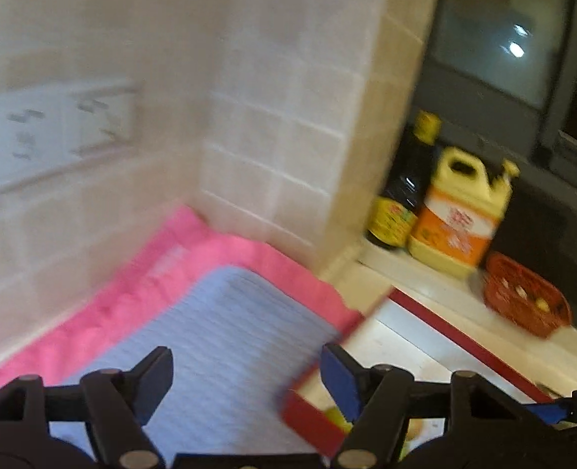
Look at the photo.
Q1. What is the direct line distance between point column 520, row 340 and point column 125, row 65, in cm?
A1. 77.4 cm

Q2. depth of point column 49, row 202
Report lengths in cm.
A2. 31.3 cm

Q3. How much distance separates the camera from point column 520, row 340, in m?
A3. 0.605 m

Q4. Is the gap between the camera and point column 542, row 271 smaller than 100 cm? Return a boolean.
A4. true

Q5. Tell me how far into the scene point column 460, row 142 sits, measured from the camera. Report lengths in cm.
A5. 61.6 cm

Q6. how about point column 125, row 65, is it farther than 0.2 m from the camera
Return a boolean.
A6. true

